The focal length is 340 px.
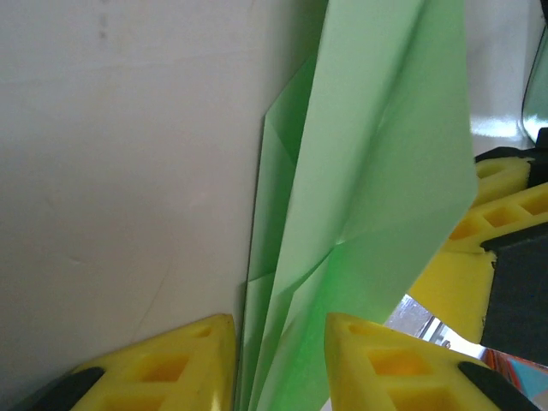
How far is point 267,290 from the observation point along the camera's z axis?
98mm

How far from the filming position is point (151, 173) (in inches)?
2.62

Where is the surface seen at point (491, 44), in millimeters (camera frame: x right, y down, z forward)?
(131, -97, 201)

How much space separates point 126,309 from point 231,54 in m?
0.059

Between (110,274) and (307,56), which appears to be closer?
(110,274)

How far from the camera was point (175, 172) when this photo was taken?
0.231ft

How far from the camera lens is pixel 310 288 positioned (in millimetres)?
110

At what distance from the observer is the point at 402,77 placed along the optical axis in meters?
0.108

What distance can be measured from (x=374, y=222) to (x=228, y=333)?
56 millimetres

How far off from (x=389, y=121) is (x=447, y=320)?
70 millimetres

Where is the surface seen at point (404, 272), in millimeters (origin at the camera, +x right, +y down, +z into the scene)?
(41, 21, 105)

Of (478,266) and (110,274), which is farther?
(478,266)

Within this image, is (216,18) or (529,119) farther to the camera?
(529,119)

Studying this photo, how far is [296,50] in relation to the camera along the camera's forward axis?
86 mm

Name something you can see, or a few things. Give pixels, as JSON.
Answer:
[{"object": "half-folded paper plane", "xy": [377, 171]}]

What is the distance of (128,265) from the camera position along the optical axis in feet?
0.223

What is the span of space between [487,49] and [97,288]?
0.235 m

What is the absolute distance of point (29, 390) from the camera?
0.198ft
